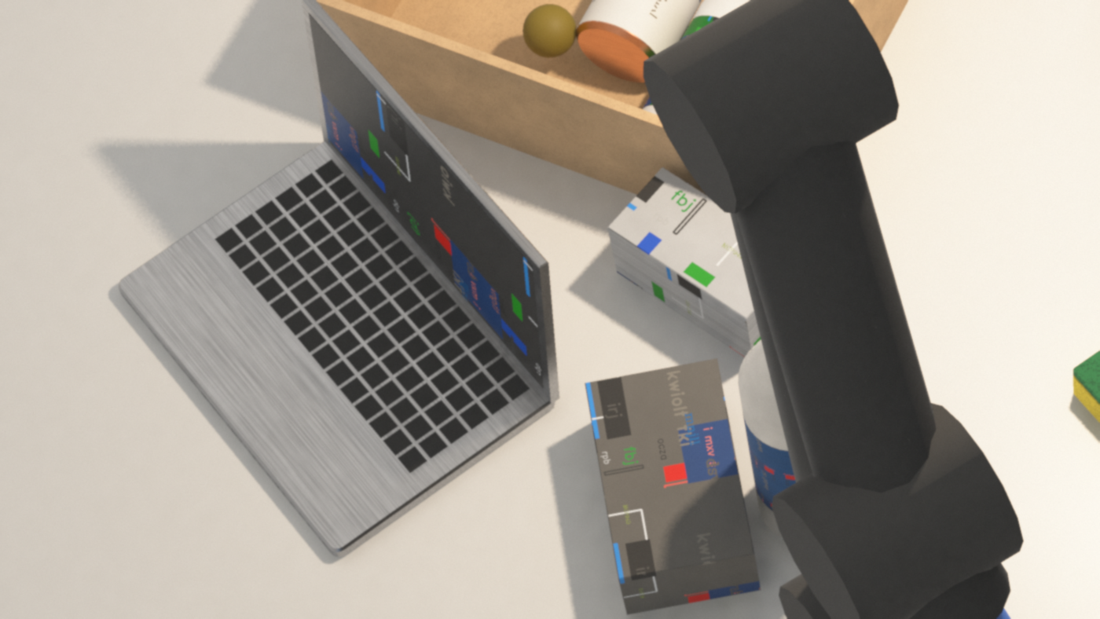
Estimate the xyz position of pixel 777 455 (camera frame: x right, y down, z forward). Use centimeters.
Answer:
(15.9, 10.2, 292.7)

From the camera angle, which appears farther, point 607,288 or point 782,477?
point 607,288

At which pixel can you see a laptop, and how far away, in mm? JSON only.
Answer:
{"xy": [359, 310], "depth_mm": 3173}

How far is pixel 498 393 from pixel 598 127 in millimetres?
214

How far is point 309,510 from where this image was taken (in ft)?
10.154

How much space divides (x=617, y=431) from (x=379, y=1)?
0.447 metres

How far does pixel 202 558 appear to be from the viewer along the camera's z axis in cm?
309.9

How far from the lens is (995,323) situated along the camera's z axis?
10.226ft

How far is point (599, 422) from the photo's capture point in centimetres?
304.7

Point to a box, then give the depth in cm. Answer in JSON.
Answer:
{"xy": [686, 258], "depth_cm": 309.6}

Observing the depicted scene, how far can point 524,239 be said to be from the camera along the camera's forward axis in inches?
117.10

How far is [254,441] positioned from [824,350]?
0.883m

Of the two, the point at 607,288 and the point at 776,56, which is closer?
the point at 776,56

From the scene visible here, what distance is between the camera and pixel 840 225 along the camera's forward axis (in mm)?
2320

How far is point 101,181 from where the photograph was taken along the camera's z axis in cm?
327.3

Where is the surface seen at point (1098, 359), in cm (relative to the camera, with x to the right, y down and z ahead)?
(40.0, 3.6, 305.1)

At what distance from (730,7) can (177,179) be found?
45.3cm

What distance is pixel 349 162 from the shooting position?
10.580 feet
